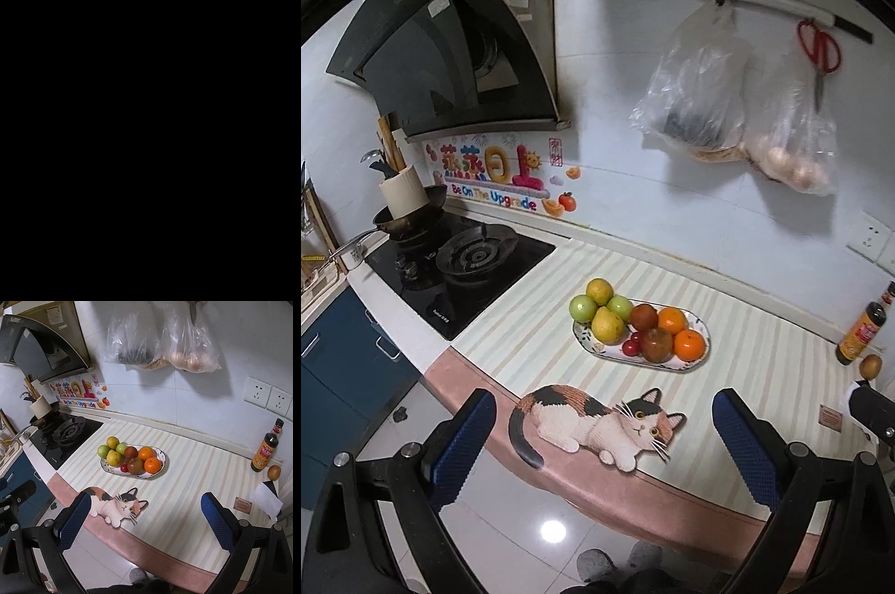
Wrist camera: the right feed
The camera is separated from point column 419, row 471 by 59 millimeters.
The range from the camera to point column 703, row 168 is 502 millimeters.
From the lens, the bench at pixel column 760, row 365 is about 498 millimeters away.
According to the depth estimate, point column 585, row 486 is 353 millimeters from the camera.
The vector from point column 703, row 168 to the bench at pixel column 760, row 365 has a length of 425 millimeters.
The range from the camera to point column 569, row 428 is 424 millimeters.
